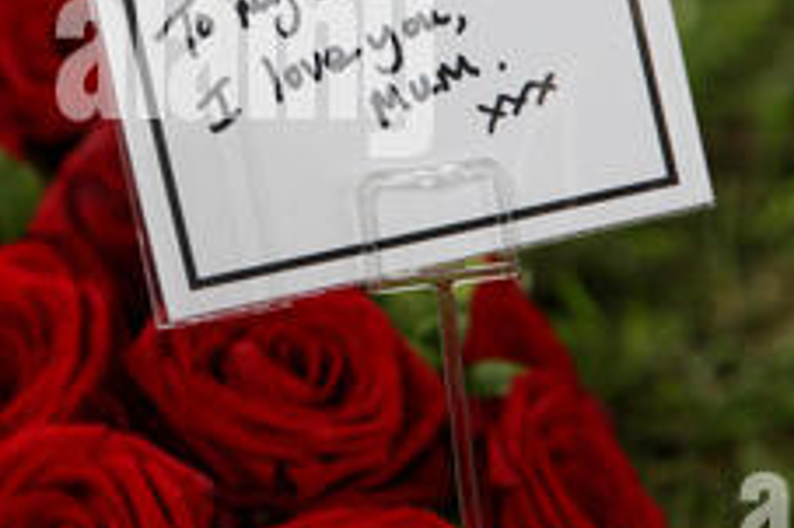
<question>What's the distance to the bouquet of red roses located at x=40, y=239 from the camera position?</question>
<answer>44.3 centimetres.</answer>
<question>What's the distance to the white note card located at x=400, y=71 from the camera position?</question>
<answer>41.5 centimetres.</answer>
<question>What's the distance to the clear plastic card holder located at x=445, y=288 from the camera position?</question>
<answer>41.2 centimetres.</answer>
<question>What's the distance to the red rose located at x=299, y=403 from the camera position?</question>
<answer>41.9 centimetres.</answer>
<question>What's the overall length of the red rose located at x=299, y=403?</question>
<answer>5.7 centimetres.</answer>
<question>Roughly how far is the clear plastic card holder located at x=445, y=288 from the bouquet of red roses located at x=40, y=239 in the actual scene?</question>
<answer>8.1 centimetres.</answer>
